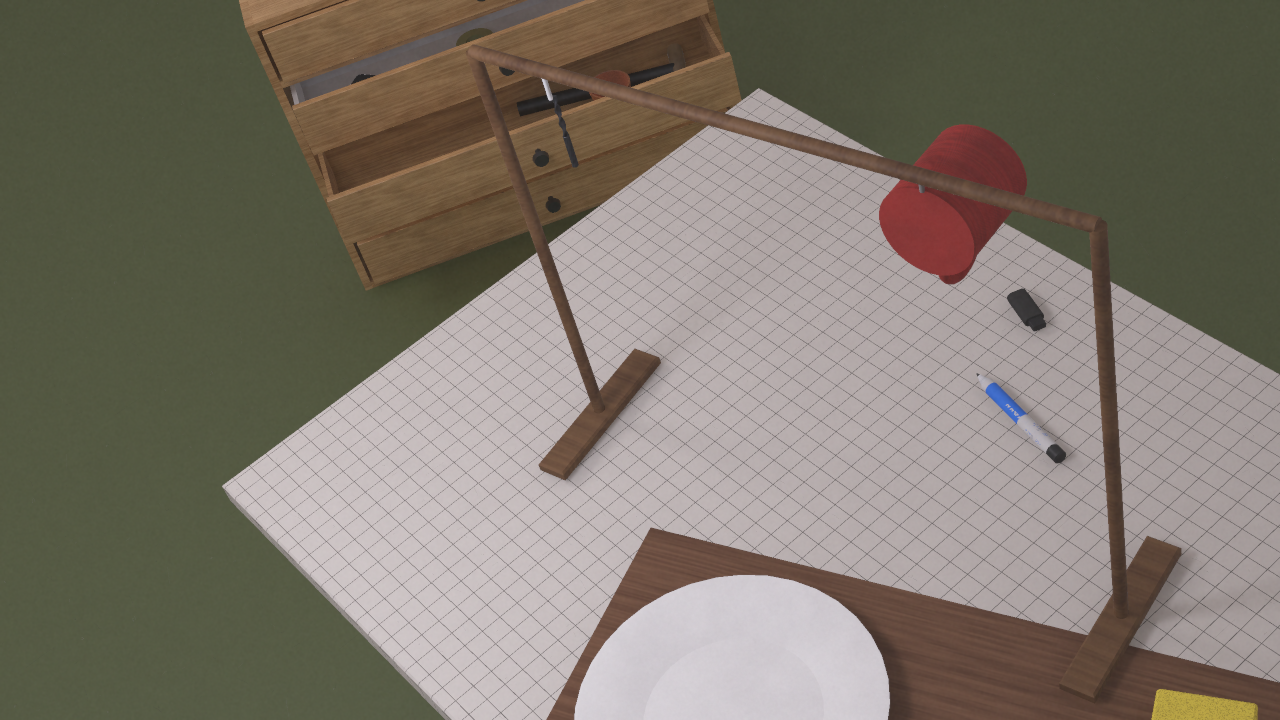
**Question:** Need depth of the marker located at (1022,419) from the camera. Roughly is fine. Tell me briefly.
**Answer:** Close to 1.7 m.

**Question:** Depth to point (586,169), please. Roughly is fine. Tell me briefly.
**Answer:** 3.3 m.

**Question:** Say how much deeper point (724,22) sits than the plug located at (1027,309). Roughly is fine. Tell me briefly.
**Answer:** 2.0 m behind.

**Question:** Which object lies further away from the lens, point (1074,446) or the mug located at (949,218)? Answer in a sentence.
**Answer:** Point (1074,446) is farther.

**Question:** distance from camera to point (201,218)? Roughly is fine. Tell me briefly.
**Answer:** Maybe 3.7 m.

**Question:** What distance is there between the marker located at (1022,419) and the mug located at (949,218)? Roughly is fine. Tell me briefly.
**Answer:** 0.4 m

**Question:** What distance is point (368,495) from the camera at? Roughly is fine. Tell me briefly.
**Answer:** About 1.8 m from the camera.

